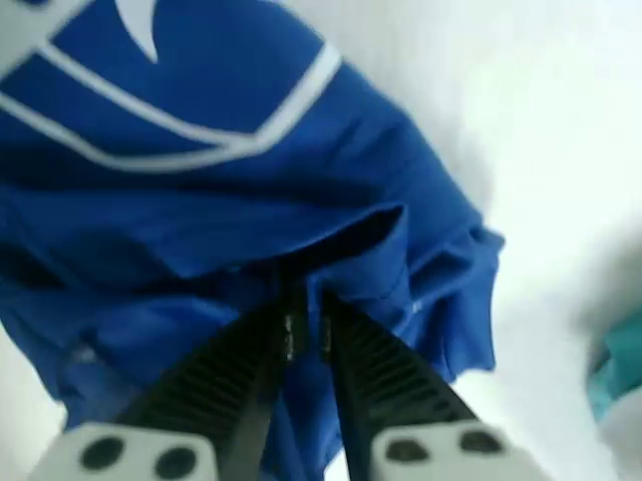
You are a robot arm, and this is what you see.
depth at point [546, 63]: 0.122 m
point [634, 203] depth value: 0.138 m
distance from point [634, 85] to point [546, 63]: 0.025 m
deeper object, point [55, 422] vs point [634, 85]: point [55, 422]
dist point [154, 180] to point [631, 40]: 0.132 m
